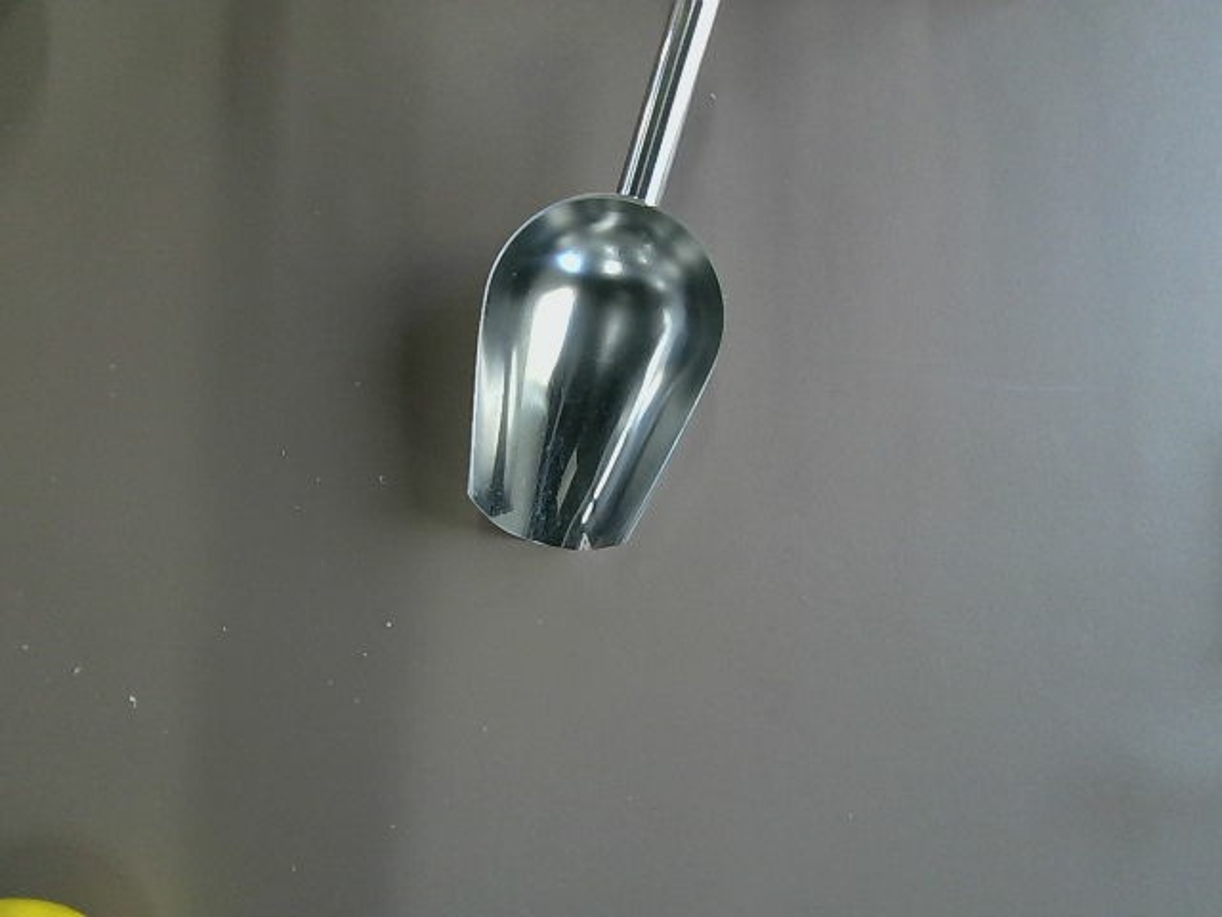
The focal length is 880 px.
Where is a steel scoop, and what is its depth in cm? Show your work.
Position in the image: (600, 325)
Opposite edges: (497, 258), (719, 283)
Apparent span = sqrt((719 - 497)^2 + (283 - 258)^2) = 223 px
Physical span: about 8.8 cm
Distance = focal length * physical span / apparent span = 880 * 8.8 / 223 = 34.7 cm
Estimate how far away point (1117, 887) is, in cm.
38.7
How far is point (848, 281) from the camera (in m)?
0.39
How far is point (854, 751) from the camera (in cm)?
38.6
